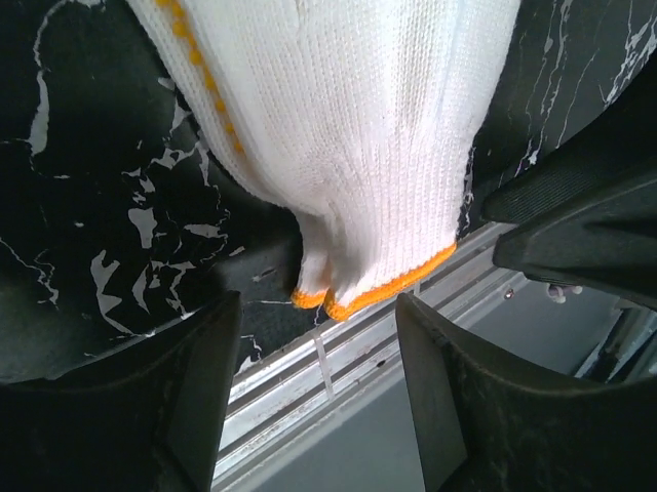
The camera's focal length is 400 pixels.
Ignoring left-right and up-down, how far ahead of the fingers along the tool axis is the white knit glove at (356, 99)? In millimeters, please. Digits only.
33
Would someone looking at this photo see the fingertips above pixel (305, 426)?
yes
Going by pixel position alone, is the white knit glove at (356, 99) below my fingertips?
no
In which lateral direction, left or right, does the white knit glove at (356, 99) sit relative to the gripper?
right
